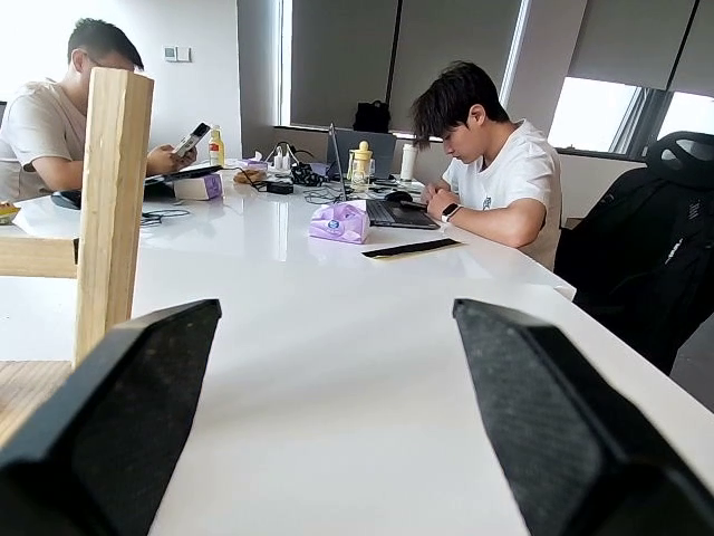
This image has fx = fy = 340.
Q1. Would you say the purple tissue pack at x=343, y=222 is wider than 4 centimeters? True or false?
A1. True

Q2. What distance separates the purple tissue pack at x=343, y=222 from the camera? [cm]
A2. About 69.6 centimeters

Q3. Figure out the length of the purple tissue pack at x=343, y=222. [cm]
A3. About 12.0 centimeters

